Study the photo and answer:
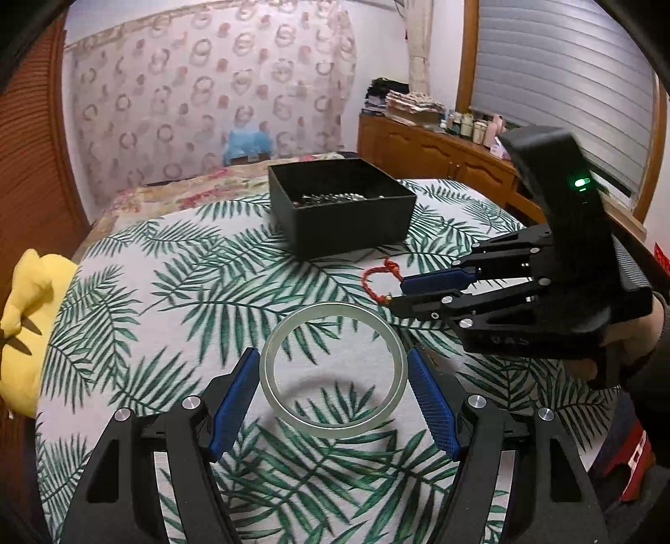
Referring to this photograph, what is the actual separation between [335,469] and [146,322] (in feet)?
0.61

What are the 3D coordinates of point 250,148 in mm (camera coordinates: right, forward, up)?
(-641, 1688, 1034)

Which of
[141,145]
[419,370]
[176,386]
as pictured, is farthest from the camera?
[141,145]

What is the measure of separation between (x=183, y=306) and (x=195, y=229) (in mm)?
130

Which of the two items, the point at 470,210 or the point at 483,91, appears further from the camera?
the point at 483,91

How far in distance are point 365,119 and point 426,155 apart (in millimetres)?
813

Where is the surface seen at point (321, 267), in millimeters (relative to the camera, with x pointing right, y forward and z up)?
(-12, 239, 16)

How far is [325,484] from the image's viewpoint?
0.11 metres

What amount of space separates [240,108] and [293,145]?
0.56 metres

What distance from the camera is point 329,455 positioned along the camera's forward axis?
0.12m

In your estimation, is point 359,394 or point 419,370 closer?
point 419,370

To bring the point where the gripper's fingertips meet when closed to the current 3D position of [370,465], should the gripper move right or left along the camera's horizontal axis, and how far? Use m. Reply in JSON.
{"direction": "right", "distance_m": 0.021}

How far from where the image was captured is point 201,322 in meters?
0.18

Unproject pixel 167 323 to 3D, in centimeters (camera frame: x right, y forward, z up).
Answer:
(-13.7, 17.8, -3.2)

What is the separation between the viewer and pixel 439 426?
7.4cm

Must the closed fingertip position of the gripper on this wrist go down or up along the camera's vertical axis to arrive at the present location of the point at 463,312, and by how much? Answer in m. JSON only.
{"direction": "up", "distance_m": 0.019}

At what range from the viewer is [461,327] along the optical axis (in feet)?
0.40

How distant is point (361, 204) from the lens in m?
0.22

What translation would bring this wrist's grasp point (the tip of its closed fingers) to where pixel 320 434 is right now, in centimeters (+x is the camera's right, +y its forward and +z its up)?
(-0.6, -2.8, -3.3)

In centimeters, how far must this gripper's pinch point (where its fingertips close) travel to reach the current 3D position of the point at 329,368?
4.1

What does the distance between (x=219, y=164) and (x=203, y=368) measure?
2053 mm

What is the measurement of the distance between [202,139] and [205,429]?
83.21 inches

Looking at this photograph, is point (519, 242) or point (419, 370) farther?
point (519, 242)

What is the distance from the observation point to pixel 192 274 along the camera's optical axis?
0.22m

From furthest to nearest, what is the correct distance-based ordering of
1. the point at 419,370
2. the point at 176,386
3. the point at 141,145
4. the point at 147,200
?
the point at 141,145 > the point at 147,200 > the point at 176,386 > the point at 419,370

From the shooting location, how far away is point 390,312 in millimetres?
187

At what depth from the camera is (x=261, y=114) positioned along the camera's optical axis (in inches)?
64.24
